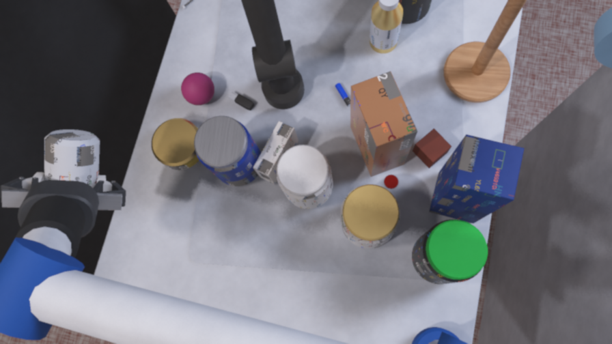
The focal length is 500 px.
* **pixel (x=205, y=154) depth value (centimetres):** 72.5
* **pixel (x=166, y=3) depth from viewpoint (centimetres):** 124.3
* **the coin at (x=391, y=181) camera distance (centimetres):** 82.1
